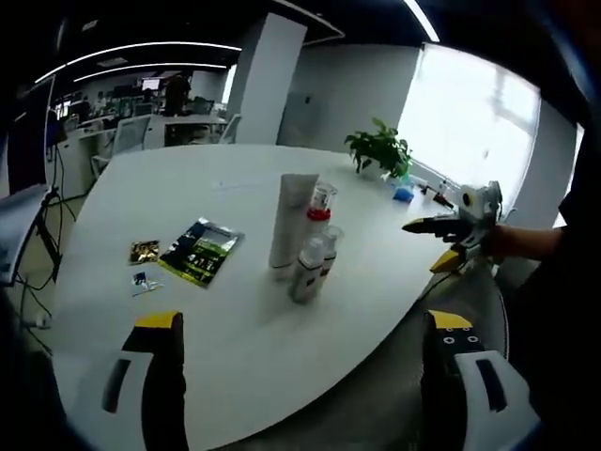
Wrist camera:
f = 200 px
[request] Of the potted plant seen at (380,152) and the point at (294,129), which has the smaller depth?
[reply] Of the potted plant seen at (380,152) and the point at (294,129), the shallower in depth is the potted plant seen at (380,152).
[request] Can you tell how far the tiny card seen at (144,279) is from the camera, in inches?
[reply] In camera coordinates, the tiny card seen at (144,279) has a depth of 9.4 in.
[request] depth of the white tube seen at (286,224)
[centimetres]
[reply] Relative to the camera, the white tube seen at (286,224) sits at a depth of 27.0 cm.
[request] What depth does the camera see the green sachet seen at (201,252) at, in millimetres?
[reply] The green sachet seen at (201,252) lies at roughly 330 mm from the camera.
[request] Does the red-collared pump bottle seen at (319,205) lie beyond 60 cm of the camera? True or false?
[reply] False.
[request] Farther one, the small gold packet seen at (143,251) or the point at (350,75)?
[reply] Of the two, the small gold packet seen at (143,251) and the point at (350,75), the farther is the point at (350,75).
